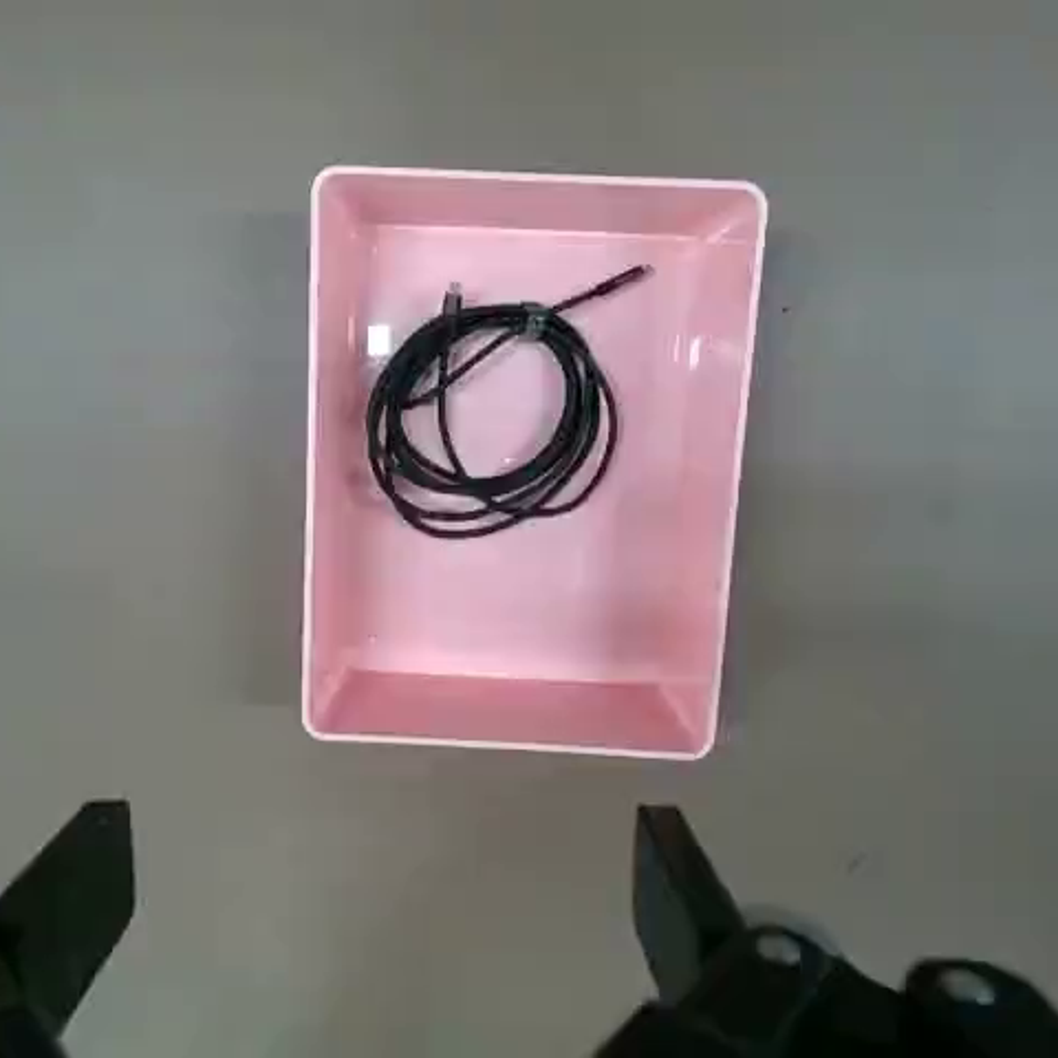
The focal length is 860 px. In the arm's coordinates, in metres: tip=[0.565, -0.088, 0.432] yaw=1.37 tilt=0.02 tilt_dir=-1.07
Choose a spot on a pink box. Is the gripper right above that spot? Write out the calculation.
Pink box: pixel (508, 713)
Going straight down, the gripper lands at: (444, 525)
Error right in the image ≈ 0.043 m
Error up in the image ≈ -0.114 m
Image right, in the arm's axes = (cos(yaw), sin(yaw)) = (cos(1.37), sin(1.37)) = (0.199, 0.980)
Image up, in the arm's axes = (-sin(yaw), cos(yaw)) = (-0.980, 0.199)
Move = error right × image right + error up × image up = 0.043 × (0.199, 0.980) + (-0.114) × (-0.980, 0.199) = (0.120, 0.019) m
Goal = tip + move = (0.565, -0.088) + (0.120, 0.019) = (0.685, -0.069) m
Length of the move = √(0.120² + 0.019²) = 0.121 m
Lined up (within 0.02 m)? 0.121 ≥ 0.02, so no
